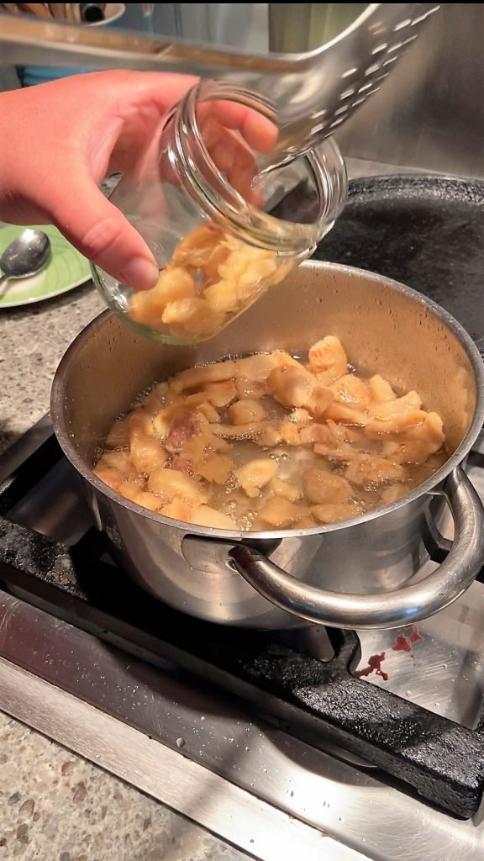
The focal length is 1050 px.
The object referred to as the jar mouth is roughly 74 mm long.
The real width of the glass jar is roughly 80 mm.
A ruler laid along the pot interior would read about 209 mm.
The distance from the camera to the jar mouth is 401 mm.
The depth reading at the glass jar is 401 mm.
